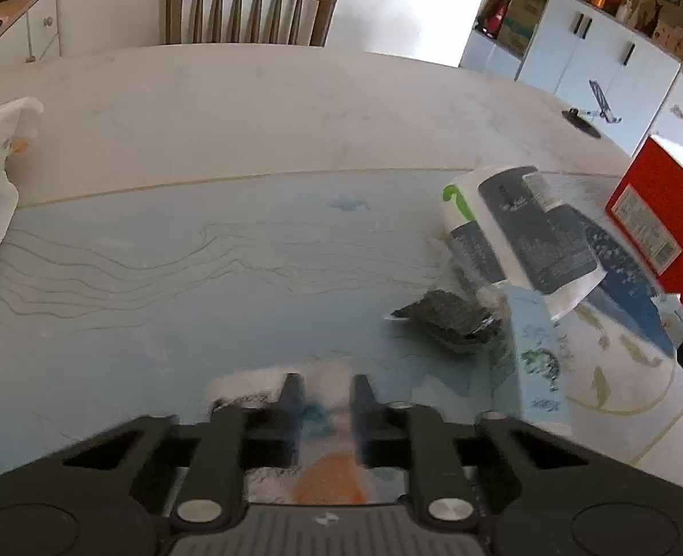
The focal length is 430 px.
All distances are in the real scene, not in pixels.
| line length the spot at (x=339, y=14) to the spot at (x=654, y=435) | 126 centimetres |
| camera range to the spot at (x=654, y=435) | 23 centimetres |
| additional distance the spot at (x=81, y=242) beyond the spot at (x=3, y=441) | 9 centimetres |
